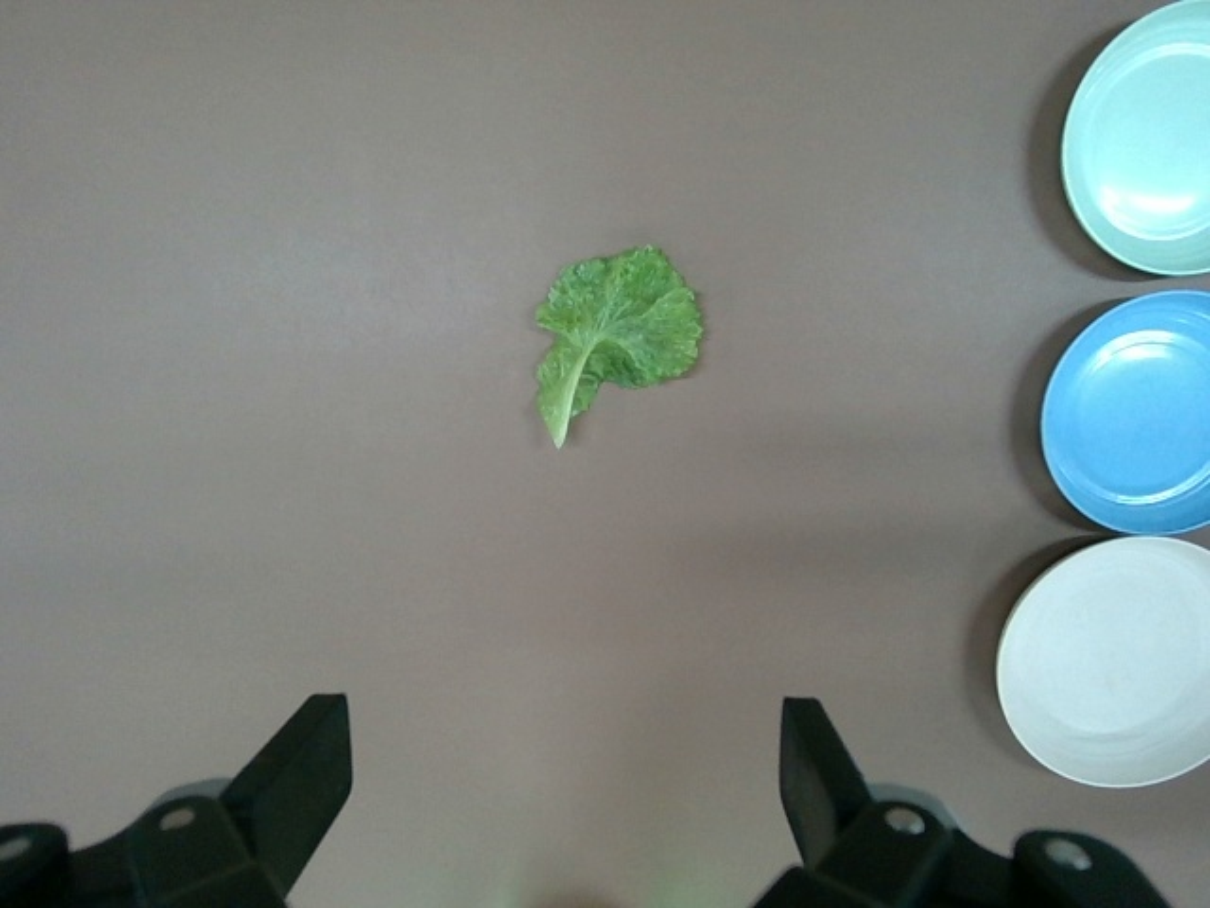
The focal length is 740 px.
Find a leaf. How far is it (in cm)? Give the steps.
Location: (624, 316)
Endpoints: (537, 373), (685, 284)
Apparent size = √((685 - 537)² + (373 - 284)²) = 173 px
True size ≈ 13.9 cm
Depth = focal length × true size / apparent size = 740 × 13.9 / 173 = 59.5 cm
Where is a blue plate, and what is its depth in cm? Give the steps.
Location: (1127, 392)
Endpoints: (1125, 303), (1125, 532)
Apparent size = 532 - 303 = 229 px
True size ≈ 18.7 cm
Depth = focal length × true size / apparent size = 740 × 18.7 / 229 = 60.4 cm
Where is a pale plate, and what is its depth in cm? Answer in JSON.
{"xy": [1103, 663], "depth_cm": 63.0}
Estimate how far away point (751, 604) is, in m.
0.637
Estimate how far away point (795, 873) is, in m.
0.087
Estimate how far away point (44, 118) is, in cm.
58.2
